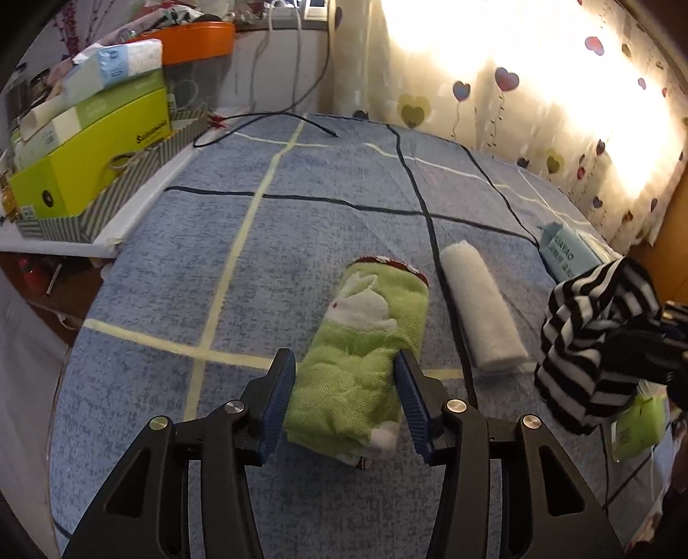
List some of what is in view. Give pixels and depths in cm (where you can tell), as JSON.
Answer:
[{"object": "rolled white fluffy towel", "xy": [481, 310], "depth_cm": 16.1}, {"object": "thin black cable", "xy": [284, 113]}, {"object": "green towel", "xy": [366, 357], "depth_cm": 11.5}, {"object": "mottled blue bedspread", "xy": [336, 240], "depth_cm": 20.5}]

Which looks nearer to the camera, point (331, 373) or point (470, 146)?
point (331, 373)

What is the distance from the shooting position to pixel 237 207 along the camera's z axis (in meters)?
0.213

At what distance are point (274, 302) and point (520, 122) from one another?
0.703 metres

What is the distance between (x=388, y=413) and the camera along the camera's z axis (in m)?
0.100

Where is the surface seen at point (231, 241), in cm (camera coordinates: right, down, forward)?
(-8.4, -3.6, 18.8)

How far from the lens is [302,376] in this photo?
0.113 metres

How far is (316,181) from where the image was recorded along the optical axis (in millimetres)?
256

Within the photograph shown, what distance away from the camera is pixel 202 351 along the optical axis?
0.134m

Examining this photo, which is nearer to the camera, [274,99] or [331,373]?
[331,373]

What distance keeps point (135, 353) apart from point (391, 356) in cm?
14.8

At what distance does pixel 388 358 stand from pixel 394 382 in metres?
0.011

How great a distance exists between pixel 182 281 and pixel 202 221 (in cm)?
6.6

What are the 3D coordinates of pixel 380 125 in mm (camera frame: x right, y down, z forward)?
(73, -306, 425)

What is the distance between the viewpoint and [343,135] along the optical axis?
0.360 meters

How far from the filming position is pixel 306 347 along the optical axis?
0.147 metres

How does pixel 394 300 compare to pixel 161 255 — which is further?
pixel 161 255

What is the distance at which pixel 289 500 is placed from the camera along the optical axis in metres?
0.094
